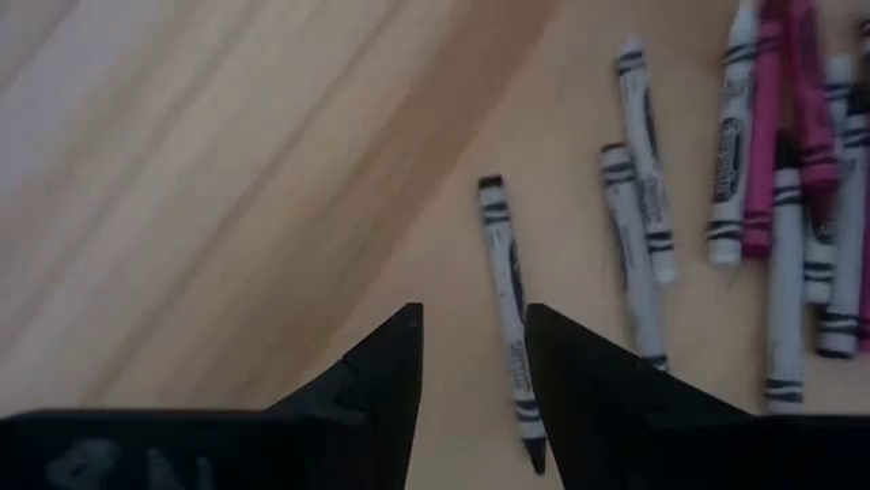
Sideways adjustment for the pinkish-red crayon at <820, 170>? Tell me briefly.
Estimate: 108 mm to the right.
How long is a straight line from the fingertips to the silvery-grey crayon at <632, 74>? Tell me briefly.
It's 102 mm.
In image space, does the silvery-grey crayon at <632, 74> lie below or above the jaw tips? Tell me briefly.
In the camera image, the silvery-grey crayon at <632, 74> is above the jaw tips.
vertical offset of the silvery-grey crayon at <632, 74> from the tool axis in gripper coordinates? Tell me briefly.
Move 60 mm up.
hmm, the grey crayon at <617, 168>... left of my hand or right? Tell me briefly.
right
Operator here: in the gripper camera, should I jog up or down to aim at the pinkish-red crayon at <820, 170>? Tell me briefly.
The gripper should go up.
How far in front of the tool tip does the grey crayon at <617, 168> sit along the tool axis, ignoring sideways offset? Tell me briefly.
About 46 mm.
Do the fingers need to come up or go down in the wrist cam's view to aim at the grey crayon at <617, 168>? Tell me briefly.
Go up to aim at the grey crayon at <617, 168>.
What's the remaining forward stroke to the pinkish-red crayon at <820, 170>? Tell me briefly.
It's 39 mm.
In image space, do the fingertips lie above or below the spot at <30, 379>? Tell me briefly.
The fingertips appear above the spot at <30, 379> in the photo.
